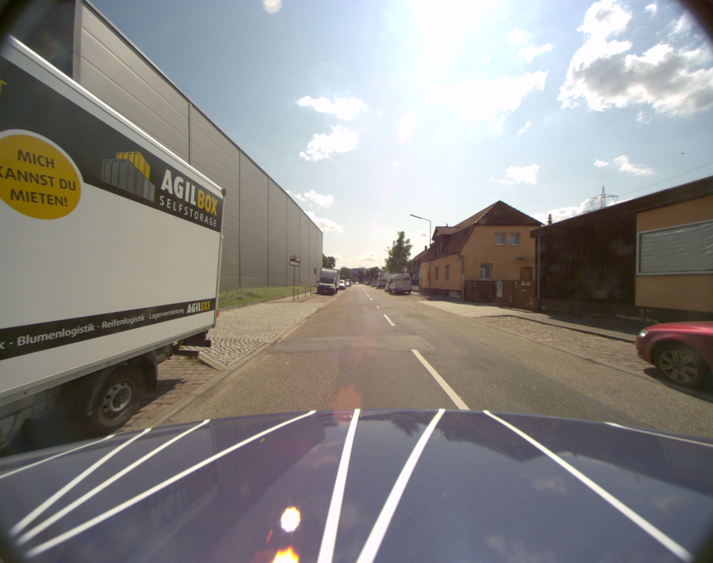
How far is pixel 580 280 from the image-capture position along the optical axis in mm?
9943

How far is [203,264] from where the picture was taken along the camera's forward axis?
394 cm

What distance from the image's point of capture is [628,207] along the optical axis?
8.05 metres

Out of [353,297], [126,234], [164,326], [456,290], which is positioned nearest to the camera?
[126,234]

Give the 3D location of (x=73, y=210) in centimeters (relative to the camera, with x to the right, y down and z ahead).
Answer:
(-232, -60, 204)

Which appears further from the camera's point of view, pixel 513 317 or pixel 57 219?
pixel 513 317

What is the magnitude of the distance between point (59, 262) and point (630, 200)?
12.8m

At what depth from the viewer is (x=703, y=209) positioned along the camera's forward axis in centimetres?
642

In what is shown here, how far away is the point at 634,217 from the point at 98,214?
12.7m

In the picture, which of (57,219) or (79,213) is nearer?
(57,219)

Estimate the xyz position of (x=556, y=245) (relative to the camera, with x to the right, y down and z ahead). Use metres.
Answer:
(8.83, -1.73, 11.13)

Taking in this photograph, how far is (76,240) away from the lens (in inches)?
82.0

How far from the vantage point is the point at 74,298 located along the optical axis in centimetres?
210

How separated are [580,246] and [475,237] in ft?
36.0

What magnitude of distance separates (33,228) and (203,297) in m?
2.30

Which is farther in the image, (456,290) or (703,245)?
(456,290)

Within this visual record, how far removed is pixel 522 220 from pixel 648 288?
14.5 meters

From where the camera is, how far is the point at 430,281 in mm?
28346

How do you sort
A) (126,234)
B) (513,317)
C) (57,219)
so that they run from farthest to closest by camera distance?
(513,317)
(126,234)
(57,219)

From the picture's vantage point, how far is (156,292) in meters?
3.02

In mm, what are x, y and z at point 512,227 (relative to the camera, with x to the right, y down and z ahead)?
(12680, -4642, 20592)

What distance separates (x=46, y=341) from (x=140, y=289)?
0.94 meters

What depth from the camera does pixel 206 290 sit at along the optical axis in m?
4.06
